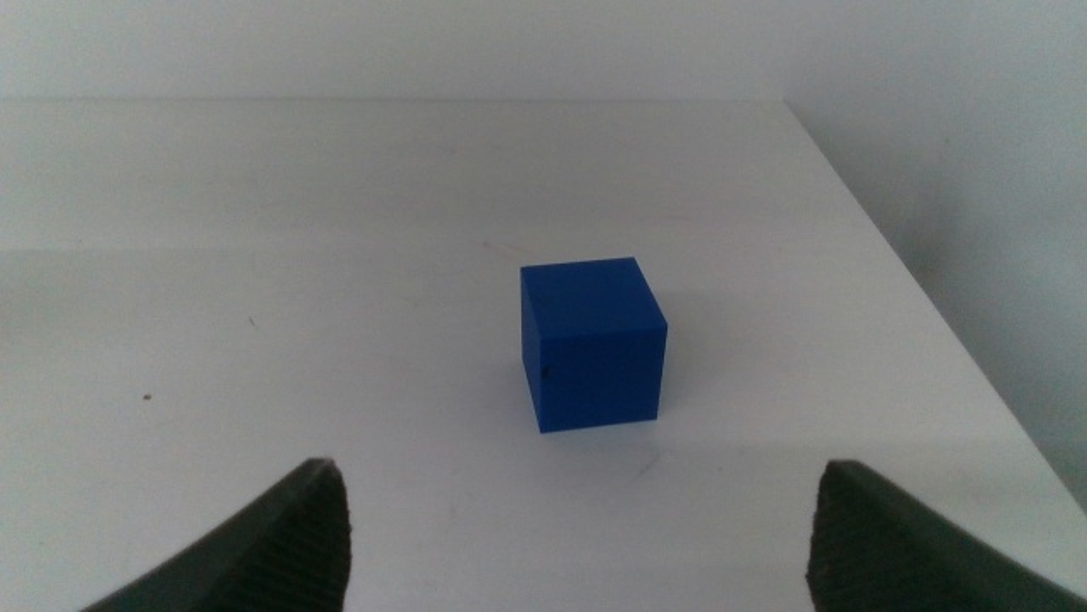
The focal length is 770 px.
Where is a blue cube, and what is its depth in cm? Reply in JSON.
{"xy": [588, 345], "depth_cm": 28.8}
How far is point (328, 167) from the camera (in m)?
0.525
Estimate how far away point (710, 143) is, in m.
0.553
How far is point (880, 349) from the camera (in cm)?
35.6
